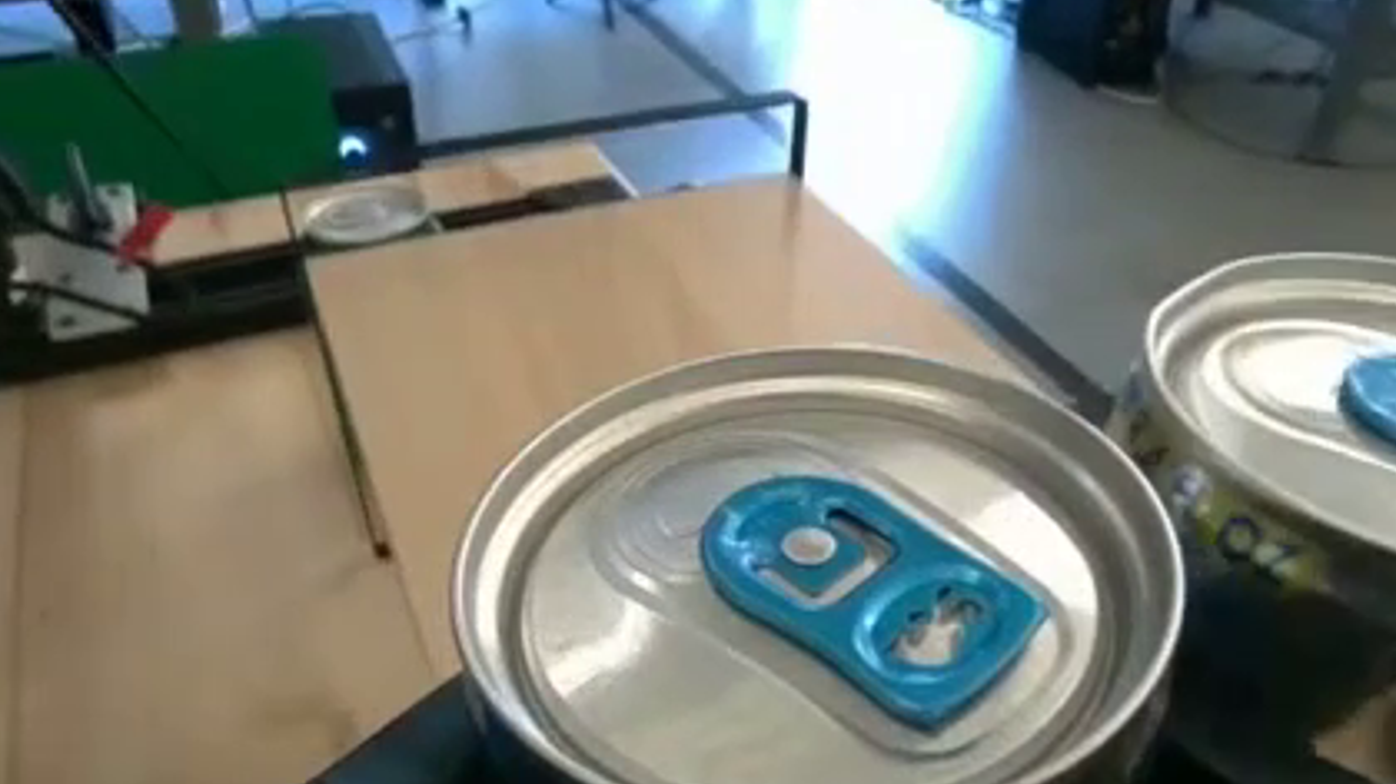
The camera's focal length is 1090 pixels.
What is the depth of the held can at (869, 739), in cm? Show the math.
Actual span ≈ 4.4 cm
Edges: (490, 739), (1148, 739)
Apparent span = 1148 - 490 = 658 px
Depth = focal length × actual span / apparent span = 1090 × 4.4 / 658 = 7.3 cm
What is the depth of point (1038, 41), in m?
3.420
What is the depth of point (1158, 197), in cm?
270.9
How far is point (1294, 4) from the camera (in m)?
3.133
